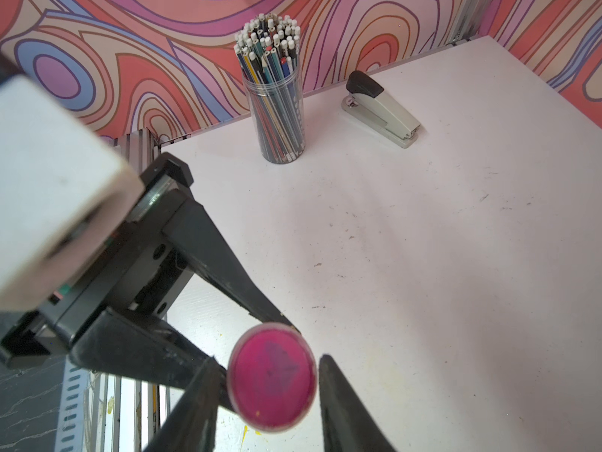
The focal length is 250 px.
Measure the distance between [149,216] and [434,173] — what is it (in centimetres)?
43.3

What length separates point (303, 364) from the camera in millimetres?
101

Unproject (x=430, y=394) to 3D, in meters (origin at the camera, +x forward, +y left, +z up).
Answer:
(0.304, -0.143, -0.176)

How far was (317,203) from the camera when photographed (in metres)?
0.420

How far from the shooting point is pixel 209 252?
0.111 metres

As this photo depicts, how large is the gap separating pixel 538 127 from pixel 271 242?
46.3 cm

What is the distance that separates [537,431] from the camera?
29.0cm

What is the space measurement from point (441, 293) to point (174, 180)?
35.0cm

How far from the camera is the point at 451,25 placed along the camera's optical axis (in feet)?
1.951

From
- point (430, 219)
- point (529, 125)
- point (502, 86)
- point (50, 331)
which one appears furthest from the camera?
point (502, 86)

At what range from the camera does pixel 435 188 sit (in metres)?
0.420

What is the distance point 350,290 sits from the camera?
35.7 cm

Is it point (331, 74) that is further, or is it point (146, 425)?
point (331, 74)

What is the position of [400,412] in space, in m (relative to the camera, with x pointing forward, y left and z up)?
(0.297, -0.108, -0.193)

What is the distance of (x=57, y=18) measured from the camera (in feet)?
1.148

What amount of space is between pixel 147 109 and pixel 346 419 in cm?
61.6

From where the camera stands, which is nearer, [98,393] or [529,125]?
[98,393]
